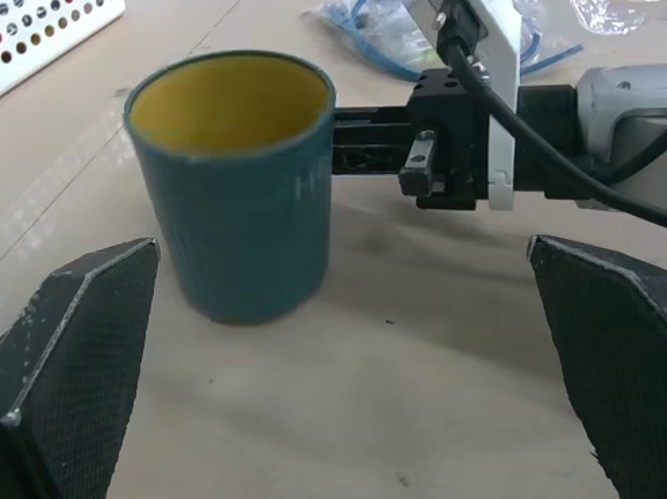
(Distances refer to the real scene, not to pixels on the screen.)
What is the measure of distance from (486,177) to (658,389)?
160mm

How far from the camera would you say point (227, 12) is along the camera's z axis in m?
0.49

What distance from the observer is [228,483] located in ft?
0.64

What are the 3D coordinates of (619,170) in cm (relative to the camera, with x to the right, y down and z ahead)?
(10.7, -3.0, 20.6)

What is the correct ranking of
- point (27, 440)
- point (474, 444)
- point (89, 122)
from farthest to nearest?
1. point (89, 122)
2. point (474, 444)
3. point (27, 440)

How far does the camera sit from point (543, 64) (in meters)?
0.39

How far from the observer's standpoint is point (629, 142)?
207mm

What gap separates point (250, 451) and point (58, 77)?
1.208 ft

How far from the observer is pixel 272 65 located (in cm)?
22.2

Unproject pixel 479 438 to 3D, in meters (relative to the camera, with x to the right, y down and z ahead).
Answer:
(0.054, 0.070, 0.205)

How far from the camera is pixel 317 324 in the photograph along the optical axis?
9.45 inches

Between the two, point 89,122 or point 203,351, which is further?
point 89,122

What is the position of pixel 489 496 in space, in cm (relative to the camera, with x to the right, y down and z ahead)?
(5.4, 8.6, 19.1)

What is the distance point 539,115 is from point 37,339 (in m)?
0.21

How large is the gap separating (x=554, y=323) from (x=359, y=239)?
178 mm

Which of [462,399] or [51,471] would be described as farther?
[462,399]

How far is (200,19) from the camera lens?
1.586 ft

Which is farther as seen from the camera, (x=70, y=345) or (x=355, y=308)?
(x=355, y=308)

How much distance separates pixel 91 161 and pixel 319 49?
0.659 feet

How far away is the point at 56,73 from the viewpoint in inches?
16.87

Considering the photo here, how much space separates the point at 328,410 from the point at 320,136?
0.351 ft

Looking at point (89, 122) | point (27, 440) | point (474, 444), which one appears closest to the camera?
point (27, 440)

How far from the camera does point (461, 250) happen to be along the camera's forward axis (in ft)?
0.87
